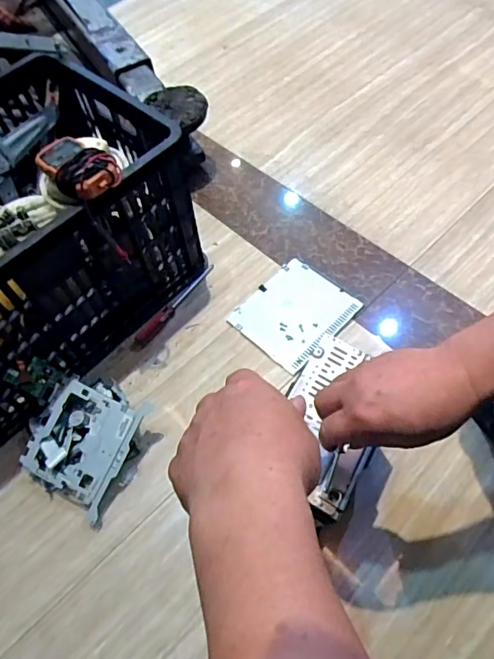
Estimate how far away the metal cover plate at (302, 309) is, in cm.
80.2
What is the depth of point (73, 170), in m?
0.574
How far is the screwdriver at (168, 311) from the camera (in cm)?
82.3
